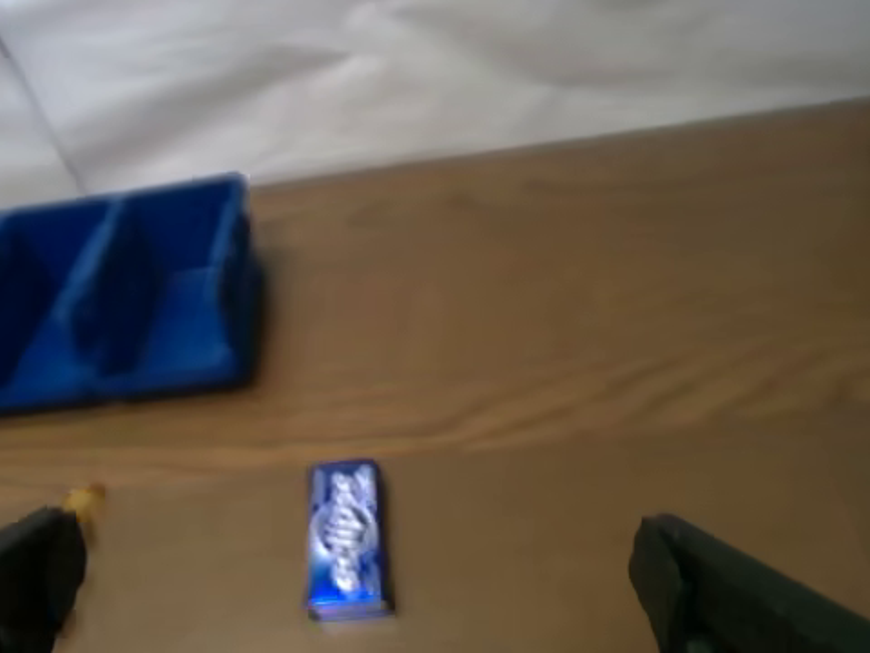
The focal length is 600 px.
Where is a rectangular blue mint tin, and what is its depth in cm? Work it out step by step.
Location: (348, 555)
Endpoints: (337, 463), (350, 618)
Size in pixels = √((350 - 337)² + (618 - 463)²) = 156 px
True size ≈ 7.7 cm
Distance = focal length × true size / size in pixels = 600 × 7.7 / 156 = 29.6 cm
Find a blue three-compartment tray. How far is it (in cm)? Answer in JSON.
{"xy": [82, 300], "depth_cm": 37.6}
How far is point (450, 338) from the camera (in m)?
0.415
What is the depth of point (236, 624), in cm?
29.2
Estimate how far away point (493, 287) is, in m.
0.447
